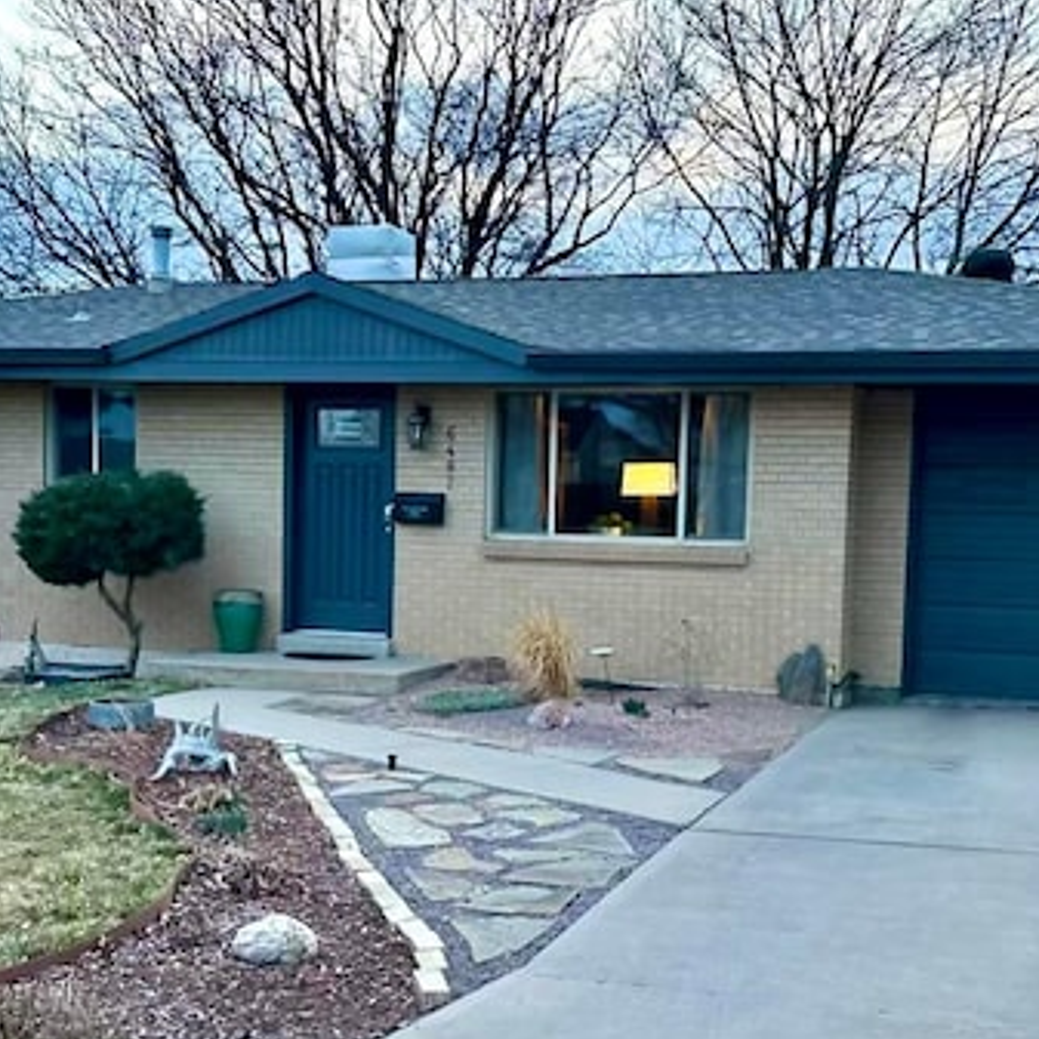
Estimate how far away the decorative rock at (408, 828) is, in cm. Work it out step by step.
Edge pixels: (368, 829), (448, 832)
Real size ≈ 35.6 cm
Apparent size = √((448 - 368)² + (832 - 829)²) = 80 px
Focal length ≈ 1580 px
Distance = focal length × real size / apparent size = 1580 × 35.6 / 80 = 703.1 cm
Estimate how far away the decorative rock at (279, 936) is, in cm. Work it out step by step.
Edge pixels: (228, 944), (319, 940)
Real size ≈ 29.8 cm
Apparent size = √((319 - 228)² + (944 - 940)²) = 91 px
Distance = focal length × real size / apparent size = 1580 × 29.8 / 91 = 517.4 cm
